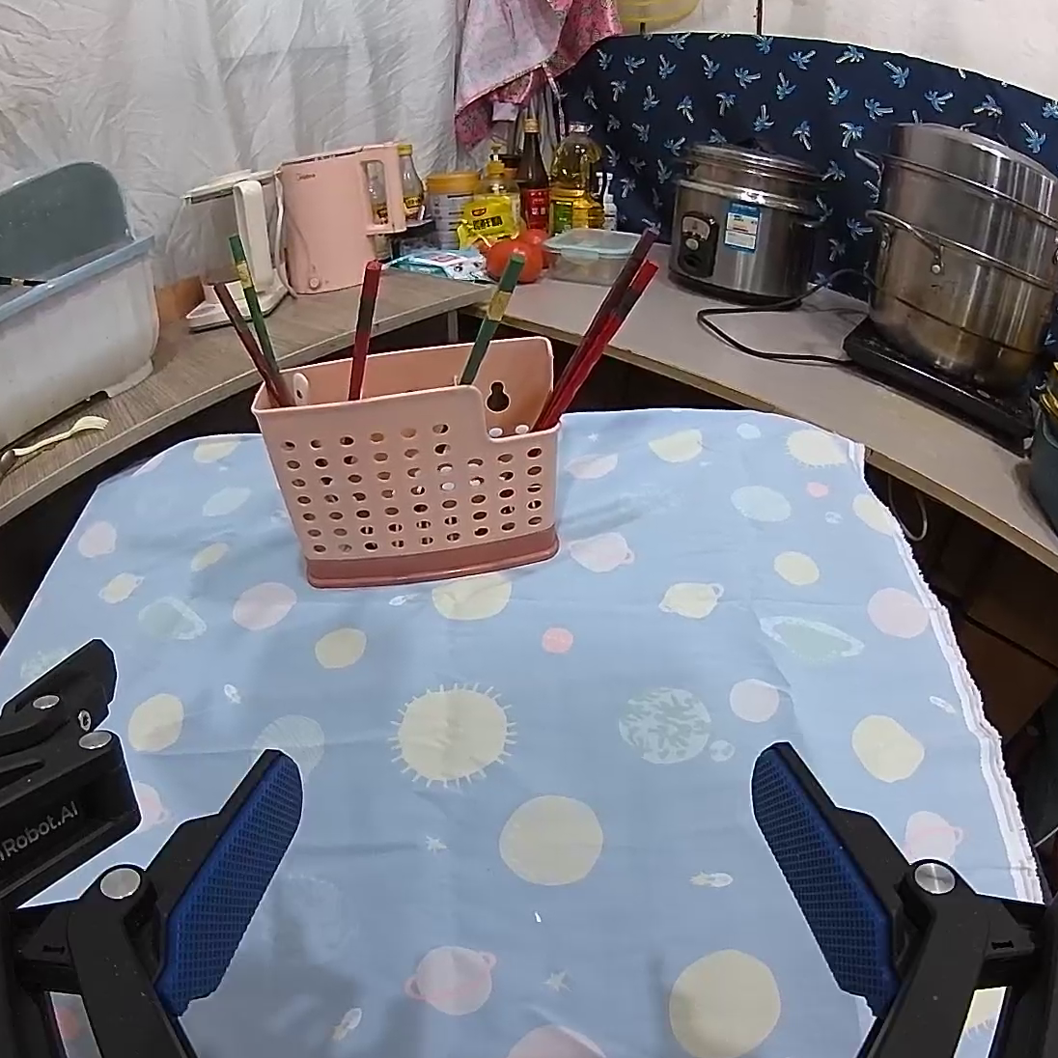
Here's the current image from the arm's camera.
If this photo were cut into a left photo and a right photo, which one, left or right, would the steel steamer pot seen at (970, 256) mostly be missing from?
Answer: left
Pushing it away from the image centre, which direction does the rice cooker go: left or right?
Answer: right
